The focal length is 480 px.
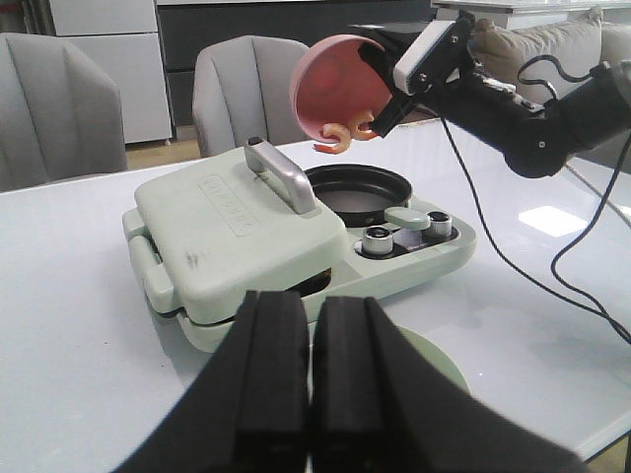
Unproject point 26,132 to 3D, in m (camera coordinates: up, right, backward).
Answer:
(0.259, -0.918, -1.543)

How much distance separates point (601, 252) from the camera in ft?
2.12

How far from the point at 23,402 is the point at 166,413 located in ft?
0.42

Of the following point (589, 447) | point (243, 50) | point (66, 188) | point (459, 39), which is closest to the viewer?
point (589, 447)

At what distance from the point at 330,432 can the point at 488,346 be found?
453mm

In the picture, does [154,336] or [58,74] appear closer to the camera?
[154,336]

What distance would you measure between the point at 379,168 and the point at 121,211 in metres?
0.40

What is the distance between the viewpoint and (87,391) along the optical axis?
433 millimetres

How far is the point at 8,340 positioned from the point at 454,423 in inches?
21.56

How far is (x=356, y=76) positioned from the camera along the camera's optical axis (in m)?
0.57

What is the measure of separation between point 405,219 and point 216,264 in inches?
8.06

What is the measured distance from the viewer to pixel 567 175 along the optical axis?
34.91 inches

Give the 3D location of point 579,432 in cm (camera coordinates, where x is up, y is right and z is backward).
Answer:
(-17.7, 21.4, -39.6)

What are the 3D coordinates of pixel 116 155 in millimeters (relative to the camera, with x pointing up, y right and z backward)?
(202, -680, -1658)

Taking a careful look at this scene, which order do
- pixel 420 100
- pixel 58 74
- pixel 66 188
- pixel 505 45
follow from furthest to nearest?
pixel 505 45 → pixel 58 74 → pixel 66 188 → pixel 420 100

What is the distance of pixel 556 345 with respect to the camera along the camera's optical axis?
0.49 m

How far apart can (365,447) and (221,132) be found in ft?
4.43

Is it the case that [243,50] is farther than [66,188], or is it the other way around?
[243,50]

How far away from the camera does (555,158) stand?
1.475 ft

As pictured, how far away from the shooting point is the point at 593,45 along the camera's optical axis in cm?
207.3

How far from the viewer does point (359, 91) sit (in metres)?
0.59

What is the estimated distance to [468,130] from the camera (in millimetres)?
497

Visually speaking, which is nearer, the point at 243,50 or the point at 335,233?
the point at 335,233
